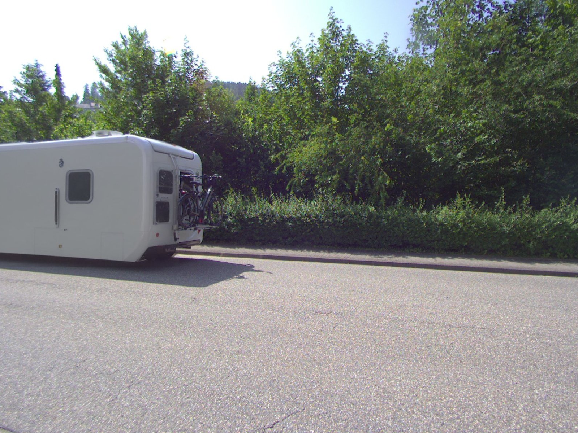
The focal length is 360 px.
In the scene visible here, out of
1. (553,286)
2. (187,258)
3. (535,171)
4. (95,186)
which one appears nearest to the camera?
(553,286)

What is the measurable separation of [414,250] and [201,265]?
18.0 ft

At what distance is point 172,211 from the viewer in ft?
23.0

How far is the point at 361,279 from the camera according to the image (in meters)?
6.57

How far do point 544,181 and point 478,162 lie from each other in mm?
1801

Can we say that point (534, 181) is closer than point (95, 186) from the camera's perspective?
No

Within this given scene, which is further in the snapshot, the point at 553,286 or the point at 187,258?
the point at 187,258

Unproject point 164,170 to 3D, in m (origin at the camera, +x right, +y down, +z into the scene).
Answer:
(-2.45, -0.87, 6.94)

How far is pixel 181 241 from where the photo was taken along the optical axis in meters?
7.21

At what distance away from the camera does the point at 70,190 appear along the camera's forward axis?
7.71 m

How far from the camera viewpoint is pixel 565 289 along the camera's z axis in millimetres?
5922

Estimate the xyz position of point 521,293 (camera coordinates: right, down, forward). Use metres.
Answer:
(3.60, 1.15, 5.58)

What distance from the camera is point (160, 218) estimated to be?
274 inches

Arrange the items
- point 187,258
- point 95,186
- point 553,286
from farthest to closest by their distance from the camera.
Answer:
1. point 187,258
2. point 95,186
3. point 553,286

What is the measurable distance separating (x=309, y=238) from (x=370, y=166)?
2.80 m

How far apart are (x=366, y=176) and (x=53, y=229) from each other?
878 centimetres

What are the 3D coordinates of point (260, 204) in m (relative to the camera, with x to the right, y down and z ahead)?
(-0.90, -0.36, 11.13)

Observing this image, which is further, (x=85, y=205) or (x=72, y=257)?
(x=72, y=257)

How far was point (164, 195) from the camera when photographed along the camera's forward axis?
696 cm

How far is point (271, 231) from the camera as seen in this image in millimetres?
10932

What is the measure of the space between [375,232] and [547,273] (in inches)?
157

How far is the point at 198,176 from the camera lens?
7.83 metres

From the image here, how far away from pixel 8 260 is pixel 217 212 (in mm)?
5148
